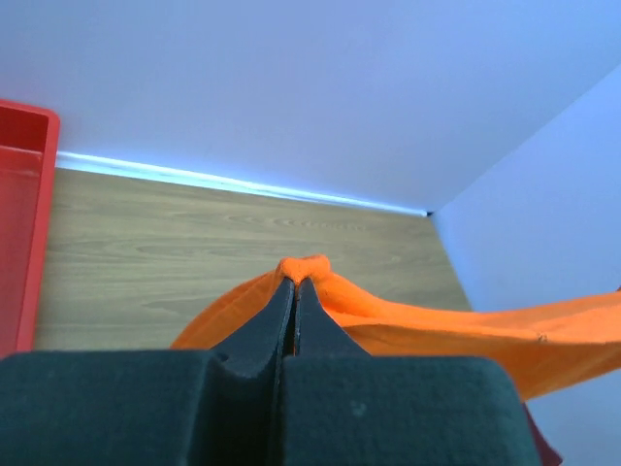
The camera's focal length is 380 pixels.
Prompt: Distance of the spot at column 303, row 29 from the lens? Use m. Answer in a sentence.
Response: The spot at column 303, row 29 lies at roughly 0.524 m from the camera.

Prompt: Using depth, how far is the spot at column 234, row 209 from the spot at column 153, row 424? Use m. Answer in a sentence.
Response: Between the spot at column 234, row 209 and the spot at column 153, row 424, the distance is 0.702 m.

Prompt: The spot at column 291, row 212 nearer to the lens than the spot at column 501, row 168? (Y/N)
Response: Y

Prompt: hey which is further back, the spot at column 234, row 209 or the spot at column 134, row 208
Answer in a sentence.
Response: Of the spot at column 234, row 209 and the spot at column 134, row 208, the one farther from the camera is the spot at column 234, row 209.

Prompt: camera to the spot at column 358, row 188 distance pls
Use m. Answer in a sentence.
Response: The spot at column 358, row 188 sits 0.881 m from the camera.

